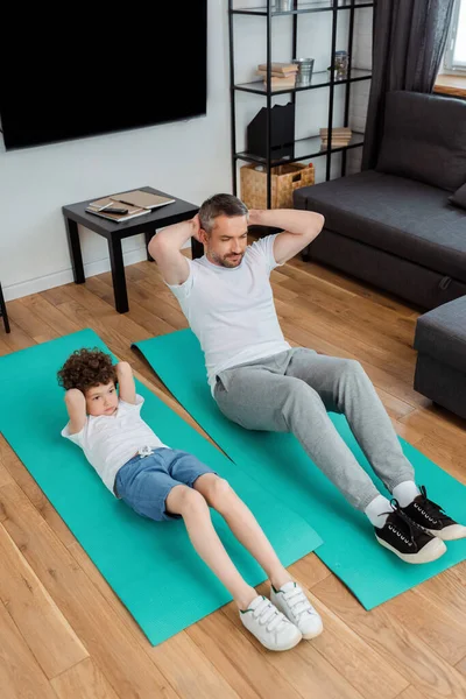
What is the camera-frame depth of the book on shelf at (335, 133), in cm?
422.7
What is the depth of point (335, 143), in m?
4.246
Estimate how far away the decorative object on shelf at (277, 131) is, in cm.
393.4
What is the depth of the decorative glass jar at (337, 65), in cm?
403.9
